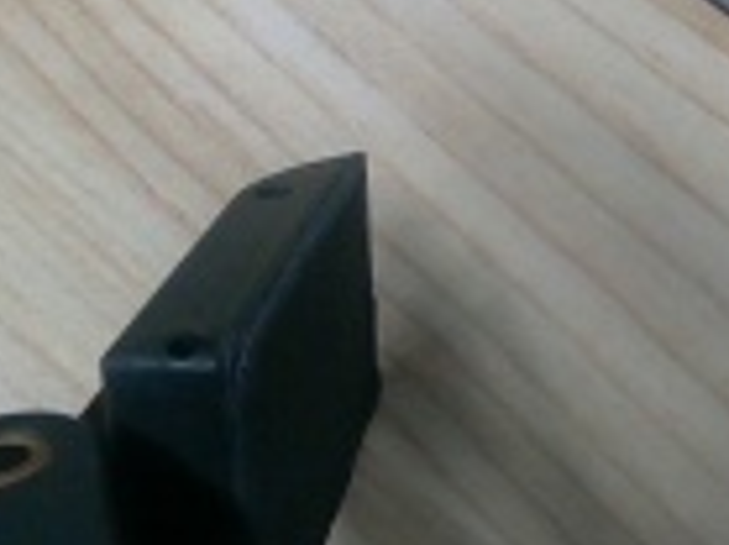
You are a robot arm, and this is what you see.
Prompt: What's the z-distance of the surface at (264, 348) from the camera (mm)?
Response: 71 millimetres

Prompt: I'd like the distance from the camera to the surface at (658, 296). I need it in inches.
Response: 4.3 inches

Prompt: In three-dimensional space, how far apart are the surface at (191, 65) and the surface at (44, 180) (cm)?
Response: 2.0 centimetres

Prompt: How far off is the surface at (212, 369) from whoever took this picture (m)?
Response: 0.067 metres

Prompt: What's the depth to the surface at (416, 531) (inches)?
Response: 4.1 inches

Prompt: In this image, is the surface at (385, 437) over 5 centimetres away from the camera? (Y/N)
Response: Y

